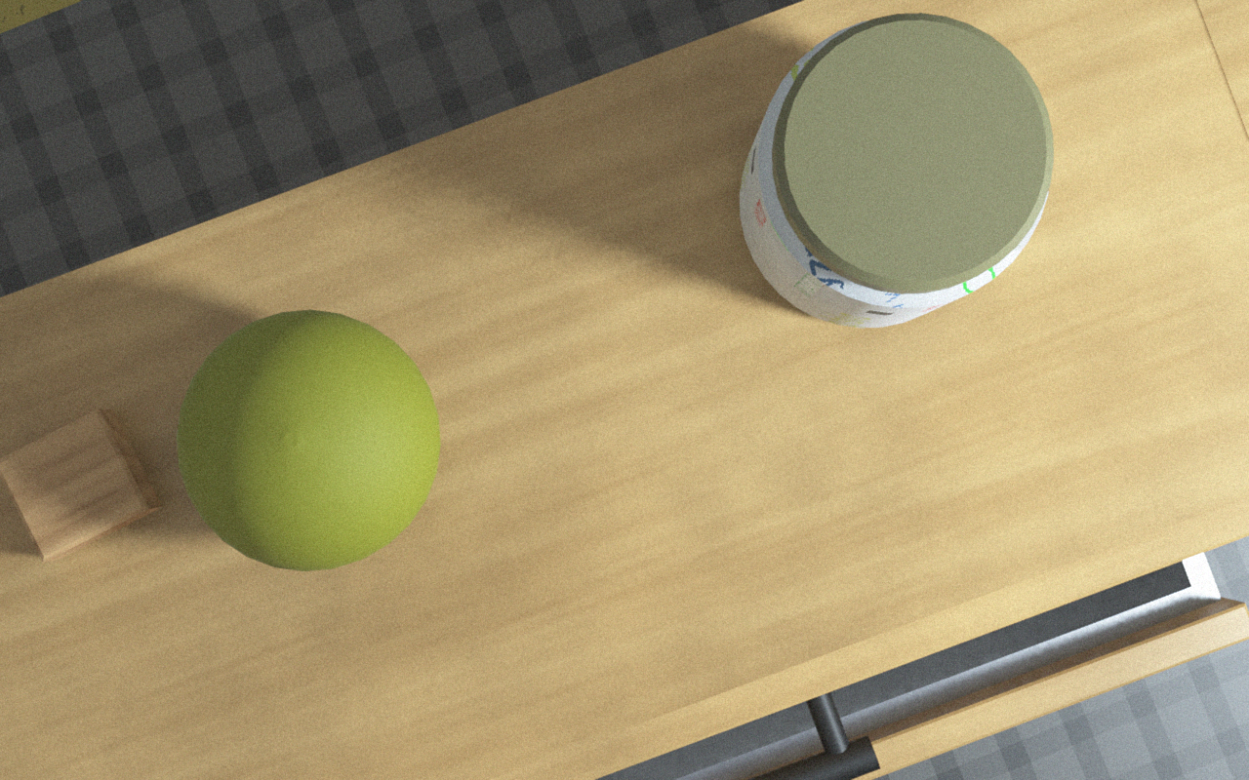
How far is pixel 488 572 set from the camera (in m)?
0.632

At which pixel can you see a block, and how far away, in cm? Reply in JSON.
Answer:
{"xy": [77, 485], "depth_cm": 61.3}

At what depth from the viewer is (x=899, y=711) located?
825mm

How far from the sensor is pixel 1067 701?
799mm

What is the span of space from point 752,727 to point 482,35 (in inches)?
11.83

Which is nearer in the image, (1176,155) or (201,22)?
(1176,155)

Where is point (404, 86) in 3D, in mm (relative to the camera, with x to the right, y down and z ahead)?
(-89, -124, 955)

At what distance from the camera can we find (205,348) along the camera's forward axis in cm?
63.4

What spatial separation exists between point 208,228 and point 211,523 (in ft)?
0.299

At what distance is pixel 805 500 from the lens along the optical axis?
63.3 centimetres

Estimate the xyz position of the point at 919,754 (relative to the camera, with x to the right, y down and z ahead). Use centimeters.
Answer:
(10.0, 12.4, 79.9)

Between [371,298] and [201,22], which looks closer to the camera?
[371,298]

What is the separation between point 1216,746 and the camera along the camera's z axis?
0.948m

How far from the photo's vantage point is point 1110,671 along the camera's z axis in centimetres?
80.0

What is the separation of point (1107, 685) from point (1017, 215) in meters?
0.320

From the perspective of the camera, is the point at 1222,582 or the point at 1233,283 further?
the point at 1222,582

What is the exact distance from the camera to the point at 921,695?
32.47 inches

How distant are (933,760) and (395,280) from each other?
0.407 metres
